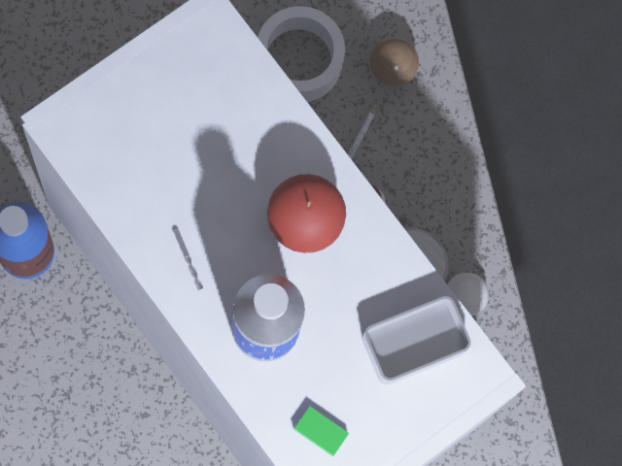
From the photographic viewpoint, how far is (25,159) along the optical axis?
7.665ft

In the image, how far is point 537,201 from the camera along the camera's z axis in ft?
10.659

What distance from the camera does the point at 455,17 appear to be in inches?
130.11

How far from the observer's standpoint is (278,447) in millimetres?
1928

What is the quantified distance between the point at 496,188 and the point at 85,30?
105.1 centimetres

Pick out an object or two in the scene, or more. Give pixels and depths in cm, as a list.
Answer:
- ball [470, 291]: 228.2 cm

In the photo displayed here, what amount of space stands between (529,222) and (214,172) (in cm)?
133.6

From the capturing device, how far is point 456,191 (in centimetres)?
235.6

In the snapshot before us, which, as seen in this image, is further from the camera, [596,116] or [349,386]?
[596,116]

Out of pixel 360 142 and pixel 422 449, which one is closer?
pixel 422 449

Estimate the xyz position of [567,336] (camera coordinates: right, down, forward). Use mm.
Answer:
(400, 162, 3206)

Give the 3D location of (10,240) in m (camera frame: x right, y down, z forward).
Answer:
(-0.319, 0.008, 2.171)

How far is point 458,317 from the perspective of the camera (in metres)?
1.934

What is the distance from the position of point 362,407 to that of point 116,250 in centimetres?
27.9

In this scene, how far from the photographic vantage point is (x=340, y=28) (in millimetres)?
2389

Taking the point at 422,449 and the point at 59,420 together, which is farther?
the point at 59,420

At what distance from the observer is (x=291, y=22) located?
235.6cm

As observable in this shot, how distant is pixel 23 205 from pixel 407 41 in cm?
48.4
